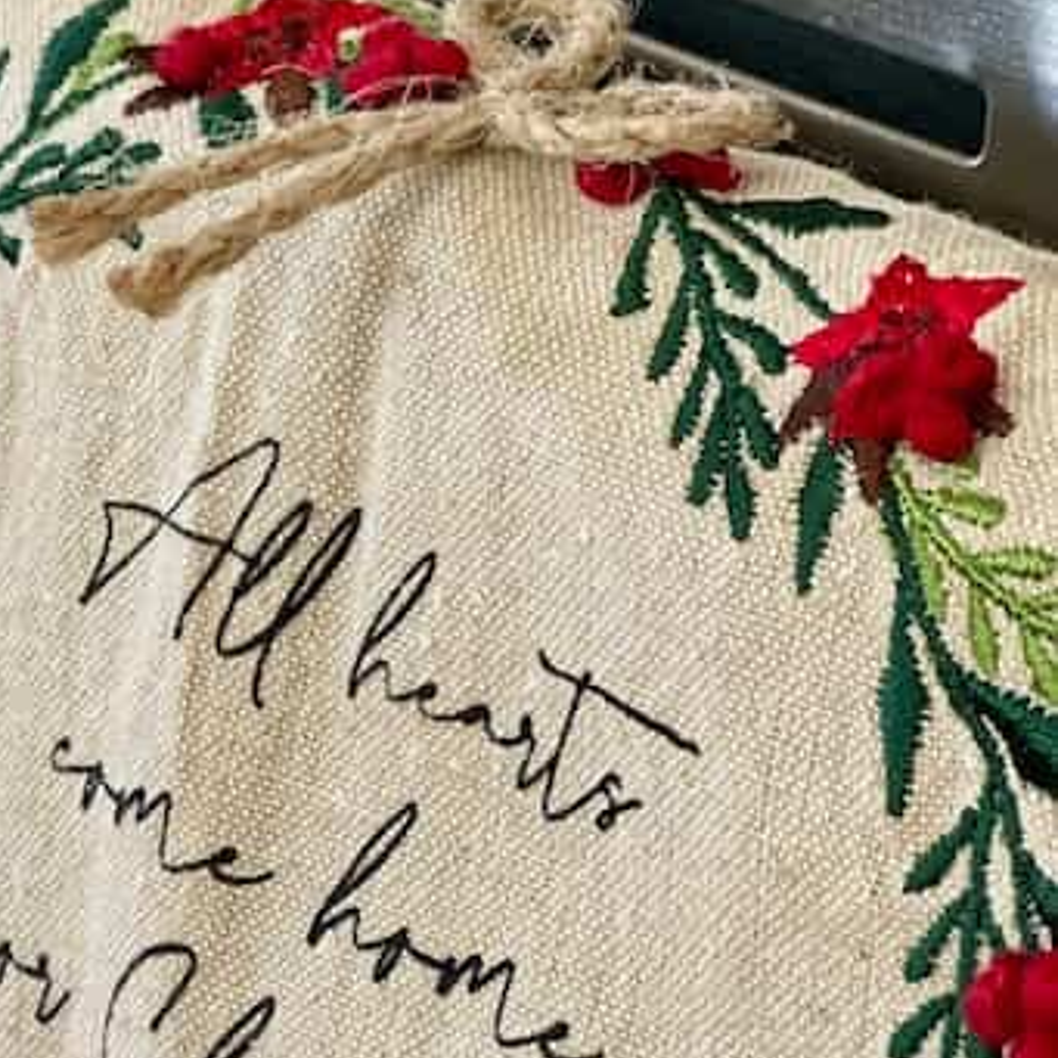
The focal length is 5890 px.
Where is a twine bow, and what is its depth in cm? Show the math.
Position in the image: (370, 147)
Endpoints: (41, 246), (767, 97)
Apparent span = √((767 − 41)² + (246 − 97)²) = 741 px
Actual span ≈ 8.5 cm
Distance = focal length × actual span / apparent span = 5890 × 8.5 / 741 = 67.6 cm
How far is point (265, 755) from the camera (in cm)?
70.5
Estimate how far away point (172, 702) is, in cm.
71.0
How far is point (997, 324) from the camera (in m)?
0.640
